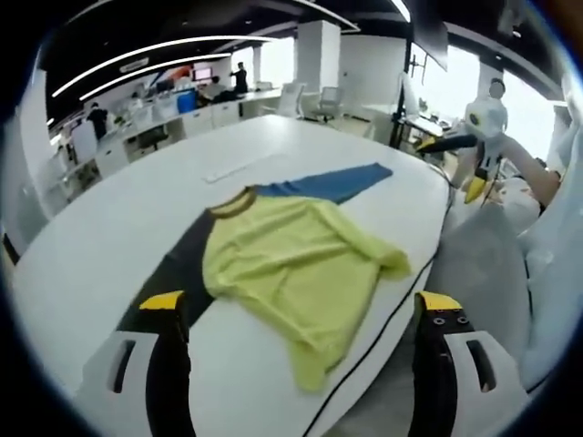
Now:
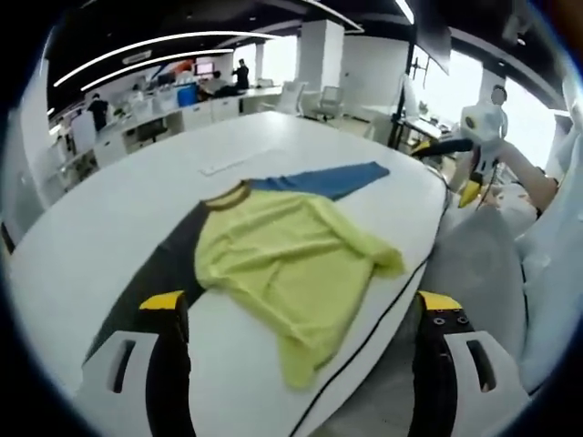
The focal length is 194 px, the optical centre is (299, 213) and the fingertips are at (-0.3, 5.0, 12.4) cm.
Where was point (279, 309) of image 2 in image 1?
[289, 315]
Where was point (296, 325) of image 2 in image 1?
[305, 330]
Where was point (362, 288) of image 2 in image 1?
[369, 290]
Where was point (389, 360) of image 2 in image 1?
[399, 358]
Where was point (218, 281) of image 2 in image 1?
[226, 289]
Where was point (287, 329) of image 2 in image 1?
[297, 334]
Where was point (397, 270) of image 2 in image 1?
[403, 272]
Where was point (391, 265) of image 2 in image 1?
[397, 266]
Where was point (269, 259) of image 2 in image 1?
[277, 265]
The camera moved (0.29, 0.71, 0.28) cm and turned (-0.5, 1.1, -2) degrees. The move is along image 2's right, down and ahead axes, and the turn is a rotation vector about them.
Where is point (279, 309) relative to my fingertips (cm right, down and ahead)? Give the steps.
Same point in image 1: (289, 315)
Lens distortion: small
Corrected for the turn = (289, 315) rotated by (0.5, -1.1, 2) degrees = (282, 313)
Shift in y = 313 - 309 = 4 px, too small to triangulate
Estimated depth: about 23.7 cm
Right of the camera: about -2.6 cm
Down from the camera: about 13.0 cm
From the fingertips = (right, down, depth) - fingertips = (-2.6, 13.0, 23.7) - (-0.3, 5.0, 12.4) = (-2.3, 8.0, 11.3) cm
Would closing now pinch that exact spot? no
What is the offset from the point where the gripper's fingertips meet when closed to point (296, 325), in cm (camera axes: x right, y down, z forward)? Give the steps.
Same point in image 1: (305, 330)
Lens distortion: too large to triangulate
Estimated depth: about 21.5 cm
Right of the camera: about -0.3 cm
Down from the camera: about 14.2 cm
From the fingertips = (right, down, depth) - fingertips = (-0.3, 14.2, 21.5) - (-0.3, 5.0, 12.4) = (0.0, 9.2, 9.1) cm
Would closing now pinch that exact spot? no
